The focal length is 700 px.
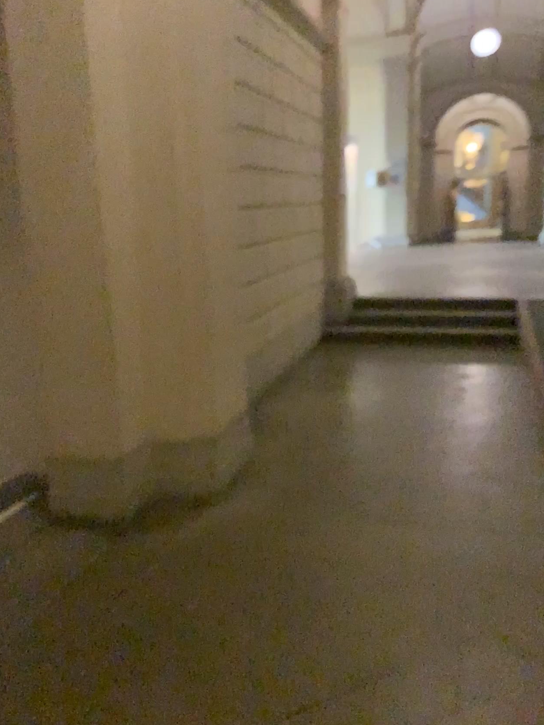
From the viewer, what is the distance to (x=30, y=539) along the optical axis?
323 centimetres

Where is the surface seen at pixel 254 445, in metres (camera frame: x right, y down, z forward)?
(-0.11, 0.50, 4.28)

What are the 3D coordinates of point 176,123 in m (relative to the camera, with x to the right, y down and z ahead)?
(-0.44, -1.11, 3.24)

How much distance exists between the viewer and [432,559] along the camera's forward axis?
9.74ft

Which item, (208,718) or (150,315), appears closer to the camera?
(208,718)

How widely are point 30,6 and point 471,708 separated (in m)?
3.10

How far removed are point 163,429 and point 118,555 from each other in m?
0.68

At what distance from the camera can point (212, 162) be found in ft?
10.8

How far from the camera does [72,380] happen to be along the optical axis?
10.7 ft

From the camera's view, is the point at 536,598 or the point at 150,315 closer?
the point at 536,598

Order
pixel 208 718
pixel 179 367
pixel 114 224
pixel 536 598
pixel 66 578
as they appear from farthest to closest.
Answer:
1. pixel 179 367
2. pixel 114 224
3. pixel 66 578
4. pixel 536 598
5. pixel 208 718

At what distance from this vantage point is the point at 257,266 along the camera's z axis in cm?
419

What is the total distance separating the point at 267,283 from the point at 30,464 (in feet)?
5.91

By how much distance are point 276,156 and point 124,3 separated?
185 centimetres

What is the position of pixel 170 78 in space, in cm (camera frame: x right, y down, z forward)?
(-47, -130, 320)

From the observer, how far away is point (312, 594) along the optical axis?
2.72 meters

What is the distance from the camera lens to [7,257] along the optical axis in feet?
11.9

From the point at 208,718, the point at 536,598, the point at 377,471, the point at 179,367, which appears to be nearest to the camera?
the point at 208,718

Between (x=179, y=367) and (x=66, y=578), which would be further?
(x=179, y=367)

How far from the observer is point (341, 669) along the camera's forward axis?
2.29 metres

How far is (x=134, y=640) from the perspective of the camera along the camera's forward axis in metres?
2.45

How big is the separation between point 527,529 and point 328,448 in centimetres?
137

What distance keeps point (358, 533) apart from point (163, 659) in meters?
1.16
